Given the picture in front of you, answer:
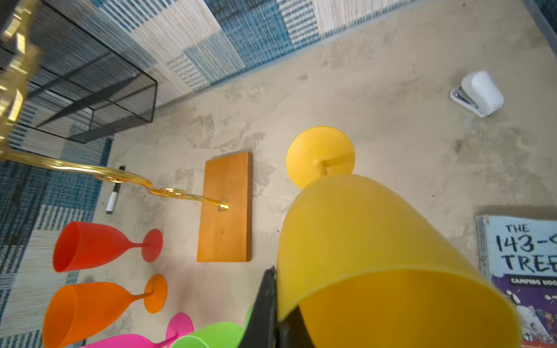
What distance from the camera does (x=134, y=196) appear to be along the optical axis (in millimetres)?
586

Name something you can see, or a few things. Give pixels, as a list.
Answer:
- yellow glass (361, 241)

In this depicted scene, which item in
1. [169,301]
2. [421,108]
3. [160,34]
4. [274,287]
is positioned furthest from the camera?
[160,34]

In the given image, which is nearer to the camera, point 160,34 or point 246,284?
point 246,284

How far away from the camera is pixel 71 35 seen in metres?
0.469

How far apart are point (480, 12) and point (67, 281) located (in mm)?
1221

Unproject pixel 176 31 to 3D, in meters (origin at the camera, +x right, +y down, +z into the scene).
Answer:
(-0.238, -0.315, 0.469)

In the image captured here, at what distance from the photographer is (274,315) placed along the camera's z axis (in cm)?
7.2

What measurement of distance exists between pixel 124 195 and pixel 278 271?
0.709 m

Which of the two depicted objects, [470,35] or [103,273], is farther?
[103,273]

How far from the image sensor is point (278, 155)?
424 mm

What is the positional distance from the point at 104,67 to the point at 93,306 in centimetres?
55.2

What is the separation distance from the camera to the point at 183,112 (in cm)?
60.6

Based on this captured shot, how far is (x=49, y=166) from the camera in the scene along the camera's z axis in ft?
0.623

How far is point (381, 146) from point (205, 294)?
0.434 meters

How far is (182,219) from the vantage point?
1.583ft

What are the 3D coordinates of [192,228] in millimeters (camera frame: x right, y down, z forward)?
(-196, 126, 462)

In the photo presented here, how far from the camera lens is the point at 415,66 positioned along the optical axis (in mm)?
360
